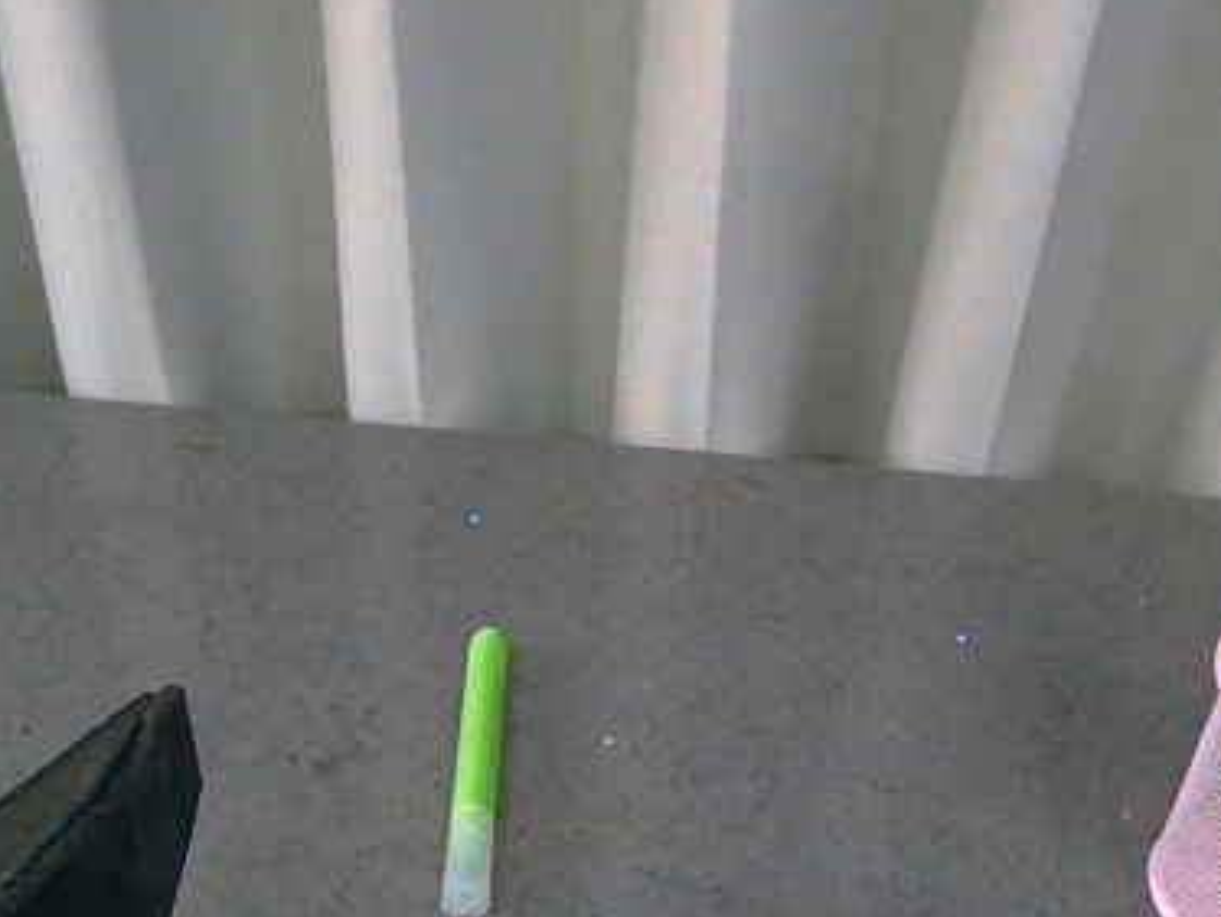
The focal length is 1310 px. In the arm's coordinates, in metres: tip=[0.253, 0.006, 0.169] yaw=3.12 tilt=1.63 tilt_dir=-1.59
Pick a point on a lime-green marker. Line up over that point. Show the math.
Lime-green marker: at (478, 771)
Going straight down, the gripper lands: below the picture
Error right in the picture ≈ -0.041 m
Error up in the picture ≈ 0.289 m
Picture right, in the arm's axes = (cos(yaw), sin(yaw)) = (cos(3.12), sin(3.12)) = (-1.000, 0.022)
Picture up, in the arm's axes = (-sin(yaw), cos(yaw)) = (-0.022, -1.000)
Move = error right × picture right + error up × picture up = -0.041 × (-1.000, 0.022) + 0.289 × (-0.022, -1.000) = (0.035, -0.290) m
Target = tip + move = (0.253, 0.006) + (0.035, -0.290) = (0.288, -0.284) m
Length of the move = √(0.035² + (-0.290)²) = 0.292 m
Lined up before the move (within 0.02 m)? 0.292 ≥ 0.02, so no
